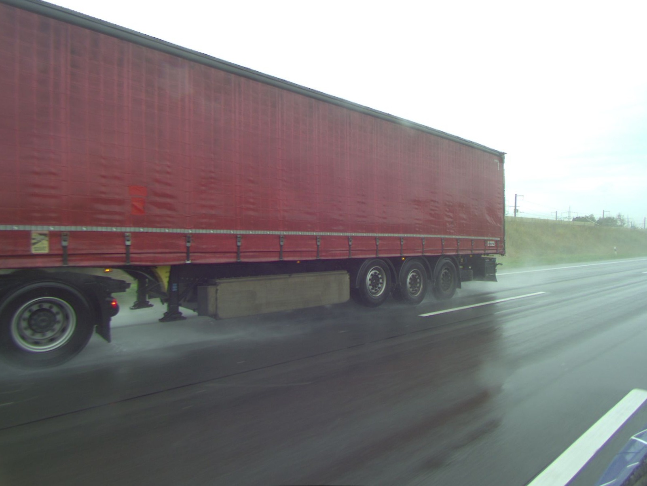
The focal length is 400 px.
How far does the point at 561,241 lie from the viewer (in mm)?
42677

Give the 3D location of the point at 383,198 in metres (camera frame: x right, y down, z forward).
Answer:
(1.22, -0.88, 8.22)

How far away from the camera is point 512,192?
11796 mm

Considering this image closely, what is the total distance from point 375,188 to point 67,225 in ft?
17.6

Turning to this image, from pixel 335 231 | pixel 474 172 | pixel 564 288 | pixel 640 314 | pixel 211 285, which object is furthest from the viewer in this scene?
pixel 564 288

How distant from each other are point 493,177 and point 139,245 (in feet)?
31.4

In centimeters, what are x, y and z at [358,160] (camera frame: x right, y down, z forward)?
(68, -151, 772)

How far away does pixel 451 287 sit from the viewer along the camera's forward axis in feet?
32.3

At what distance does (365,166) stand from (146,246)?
14.4 feet

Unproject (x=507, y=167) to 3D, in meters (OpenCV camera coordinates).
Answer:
(5.43, -2.15, 11.82)

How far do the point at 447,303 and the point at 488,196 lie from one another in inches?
160

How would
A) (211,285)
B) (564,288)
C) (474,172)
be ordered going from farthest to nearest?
(564,288), (474,172), (211,285)

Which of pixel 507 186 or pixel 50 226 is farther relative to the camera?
pixel 507 186

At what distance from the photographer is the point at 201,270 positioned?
19.4 ft

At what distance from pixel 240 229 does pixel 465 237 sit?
642 cm

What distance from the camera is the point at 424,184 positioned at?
9159 mm

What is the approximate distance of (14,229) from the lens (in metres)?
4.26

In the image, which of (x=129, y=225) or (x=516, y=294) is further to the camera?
(x=516, y=294)

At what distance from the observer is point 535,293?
10899 mm

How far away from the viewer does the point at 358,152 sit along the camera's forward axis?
773 cm

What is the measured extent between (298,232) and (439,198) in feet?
14.1

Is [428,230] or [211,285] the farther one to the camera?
[428,230]

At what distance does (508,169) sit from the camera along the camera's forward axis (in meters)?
11.8
